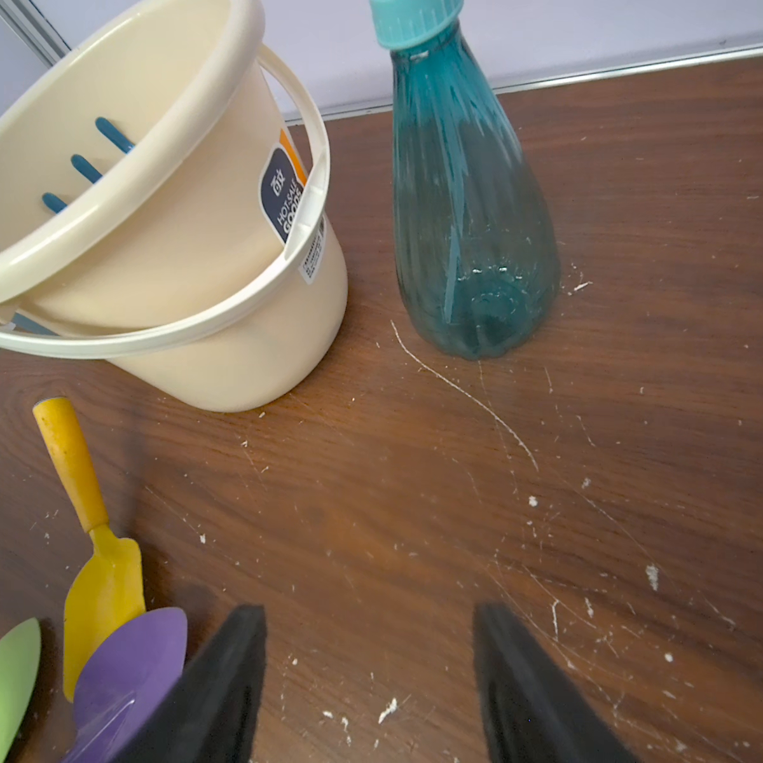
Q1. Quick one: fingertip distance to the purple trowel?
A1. 9.6 inches

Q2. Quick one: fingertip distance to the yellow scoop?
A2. 11.2 inches

